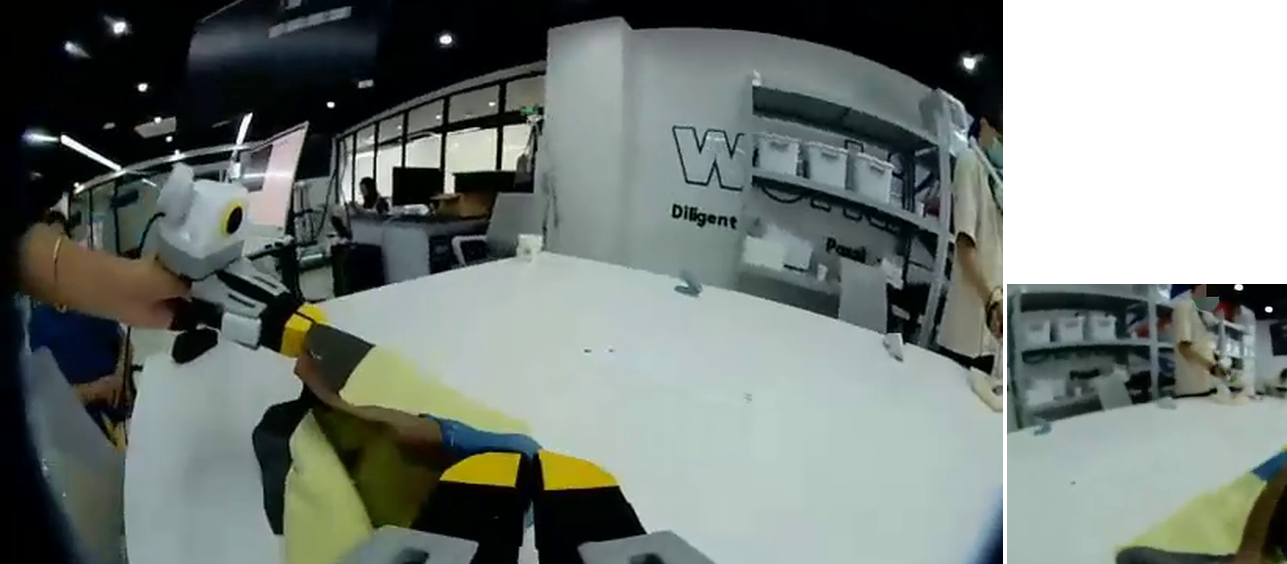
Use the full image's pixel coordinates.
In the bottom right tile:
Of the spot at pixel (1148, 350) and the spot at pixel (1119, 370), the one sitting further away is the spot at pixel (1148, 350).
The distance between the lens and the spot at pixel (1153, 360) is 2.6 meters.
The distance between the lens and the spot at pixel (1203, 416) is 1.0 meters.
